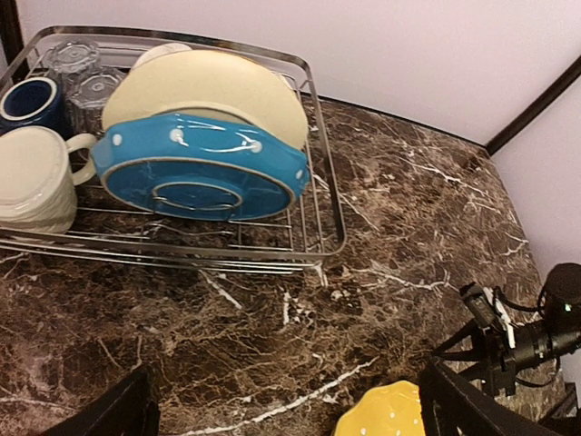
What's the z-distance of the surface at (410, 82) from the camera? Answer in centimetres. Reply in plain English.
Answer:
In this image, the depth of the surface at (410, 82) is roughly 58.0 centimetres.
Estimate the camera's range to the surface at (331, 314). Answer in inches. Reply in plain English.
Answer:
Seen from the camera, the surface at (331, 314) lies at a depth of 14.4 inches.
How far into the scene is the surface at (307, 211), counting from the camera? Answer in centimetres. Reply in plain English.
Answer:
The camera is separated from the surface at (307, 211) by 42.7 centimetres.
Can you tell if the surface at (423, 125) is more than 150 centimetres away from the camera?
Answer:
no
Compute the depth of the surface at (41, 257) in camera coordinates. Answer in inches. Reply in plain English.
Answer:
The distance from the camera to the surface at (41, 257) is 10.8 inches.
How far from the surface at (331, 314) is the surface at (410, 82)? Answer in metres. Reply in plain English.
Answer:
Taking depth into account, the surface at (410, 82) and the surface at (331, 314) are 0.506 metres apart.
